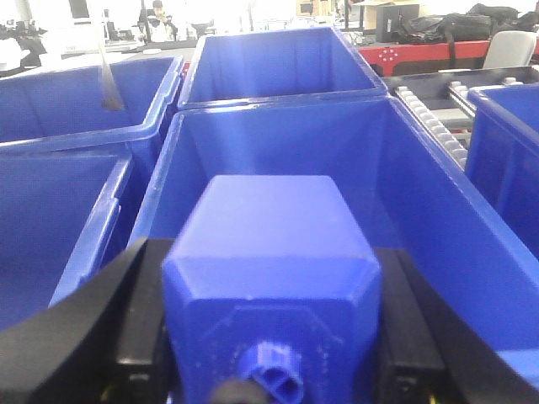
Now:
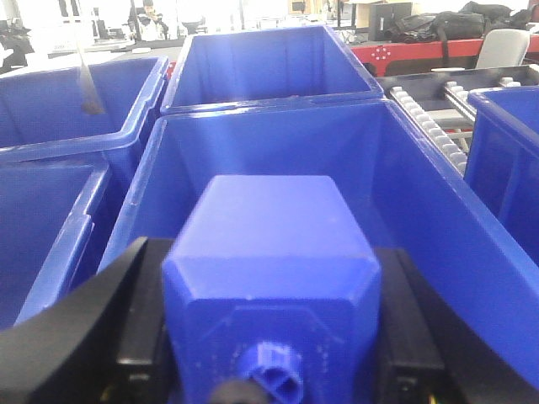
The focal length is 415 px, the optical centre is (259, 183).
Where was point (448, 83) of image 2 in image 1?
[452, 83]
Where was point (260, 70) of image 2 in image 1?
[270, 69]
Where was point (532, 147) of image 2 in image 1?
[526, 140]
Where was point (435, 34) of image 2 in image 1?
[442, 36]
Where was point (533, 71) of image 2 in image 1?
[535, 72]
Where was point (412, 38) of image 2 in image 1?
[419, 39]
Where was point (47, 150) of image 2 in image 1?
[75, 140]
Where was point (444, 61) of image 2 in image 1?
[451, 62]
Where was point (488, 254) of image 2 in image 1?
[481, 235]
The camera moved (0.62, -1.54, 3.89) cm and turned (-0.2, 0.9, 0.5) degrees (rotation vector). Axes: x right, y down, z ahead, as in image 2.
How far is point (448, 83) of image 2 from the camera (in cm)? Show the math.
Match in image 1: (452, 83)
Lens distortion: small
With the camera's turn undone = (452, 83) rotated by (0.2, -0.9, -0.5) degrees = (443, 81)
Parallax in x = 443 - 448 = -5 px, too small to triangulate
Depth ~ 108.9 cm
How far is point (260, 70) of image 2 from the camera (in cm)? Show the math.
Match in image 1: (270, 69)
Lens distortion: small
With the camera's turn undone = (270, 69) rotated by (0.2, -0.9, -0.5) degrees = (262, 67)
Parallax in y = 67 - 70 = -3 px, too small to triangulate
Depth ~ 102.0 cm
